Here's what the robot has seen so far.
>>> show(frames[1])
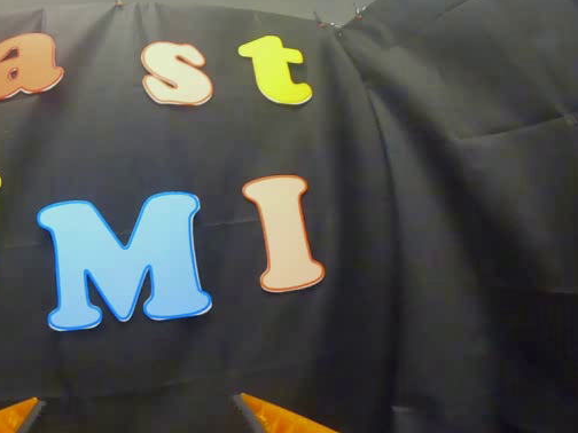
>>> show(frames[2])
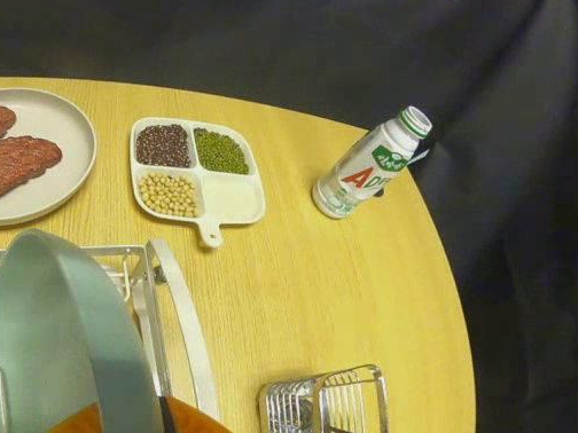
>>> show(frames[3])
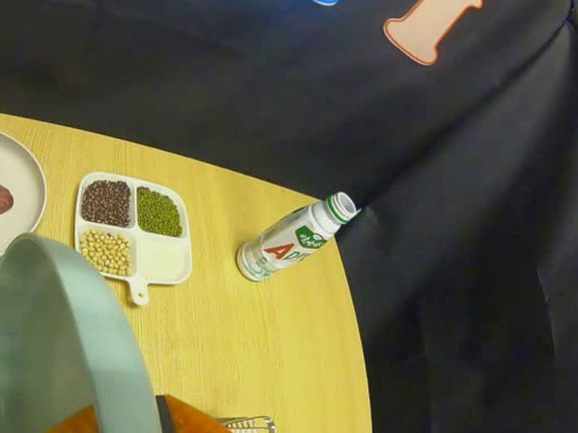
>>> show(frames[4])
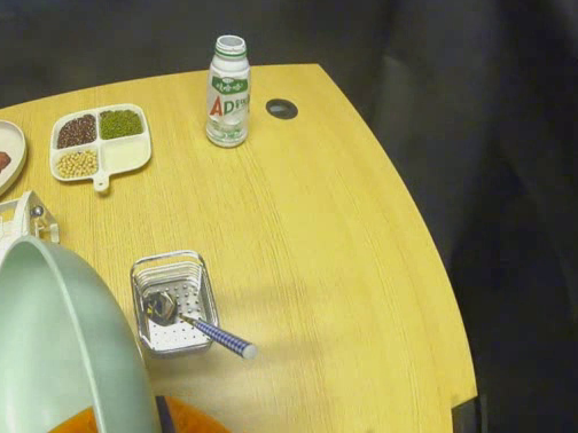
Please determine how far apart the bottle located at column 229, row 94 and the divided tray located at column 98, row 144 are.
Approximately 212 mm.
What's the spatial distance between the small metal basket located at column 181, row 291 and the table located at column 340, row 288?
Approximately 198 mm.
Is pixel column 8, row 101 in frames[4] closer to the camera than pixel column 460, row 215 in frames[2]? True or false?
True.
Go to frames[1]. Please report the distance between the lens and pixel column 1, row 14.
Approximately 561 mm.
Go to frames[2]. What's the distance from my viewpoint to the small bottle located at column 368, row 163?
Approximately 420 mm.
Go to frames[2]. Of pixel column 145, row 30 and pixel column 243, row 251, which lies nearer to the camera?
Pixel column 243, row 251.
